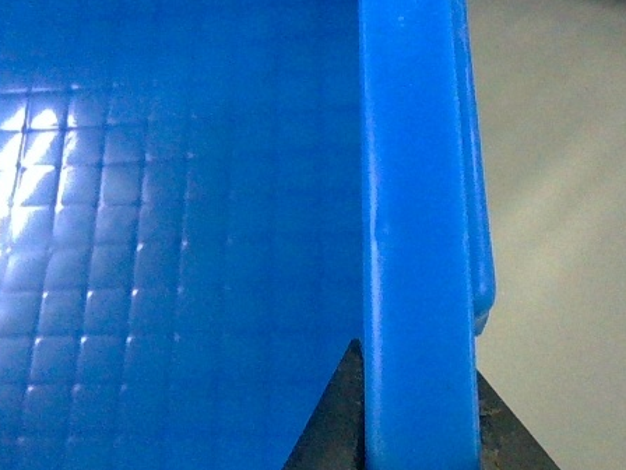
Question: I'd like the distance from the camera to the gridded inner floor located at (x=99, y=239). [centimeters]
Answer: 26.3 cm

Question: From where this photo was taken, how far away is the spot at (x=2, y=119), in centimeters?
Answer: 29.2 cm

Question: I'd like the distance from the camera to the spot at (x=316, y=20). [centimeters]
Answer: 27.3 cm

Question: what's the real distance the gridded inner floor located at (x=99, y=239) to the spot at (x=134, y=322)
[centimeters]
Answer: 4.4 cm

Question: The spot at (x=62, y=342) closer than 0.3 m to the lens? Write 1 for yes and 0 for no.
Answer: 1

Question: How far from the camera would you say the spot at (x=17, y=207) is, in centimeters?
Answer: 27.6 cm

